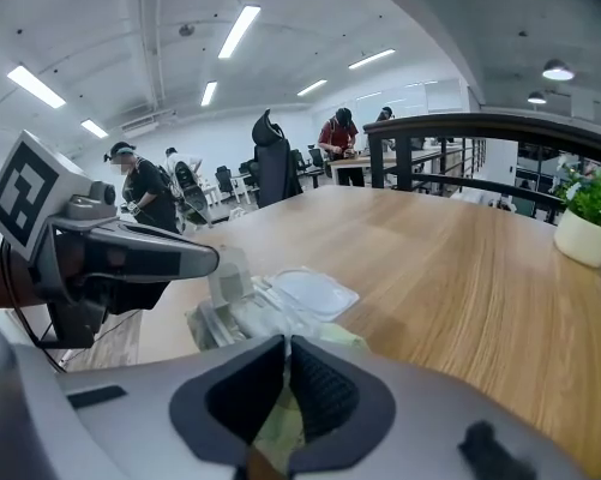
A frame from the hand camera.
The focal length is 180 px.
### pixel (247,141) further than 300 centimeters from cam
Yes

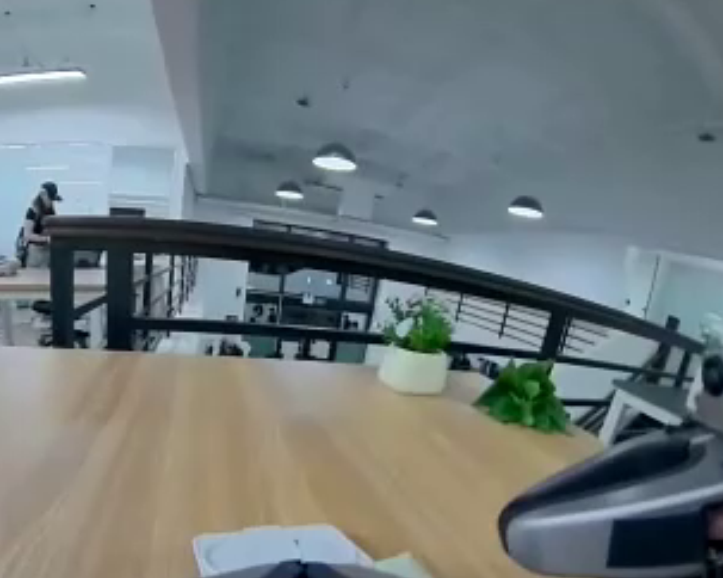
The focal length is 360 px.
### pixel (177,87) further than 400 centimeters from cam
No

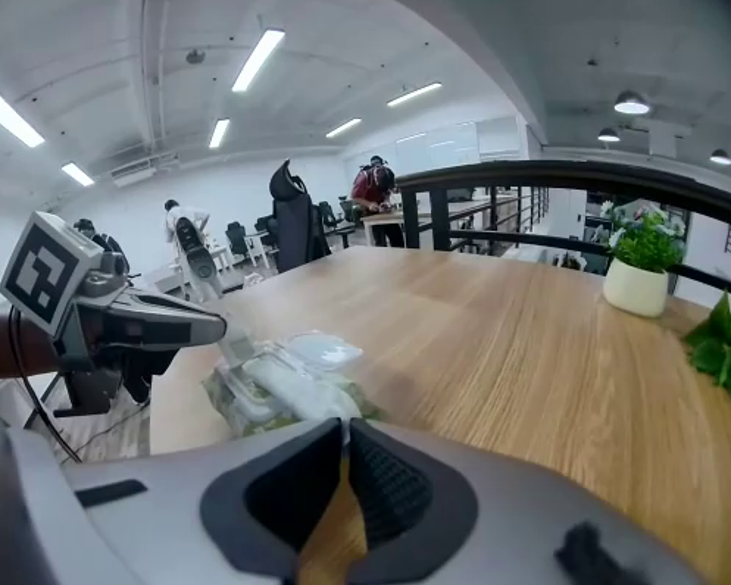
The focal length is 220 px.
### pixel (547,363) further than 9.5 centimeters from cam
Yes

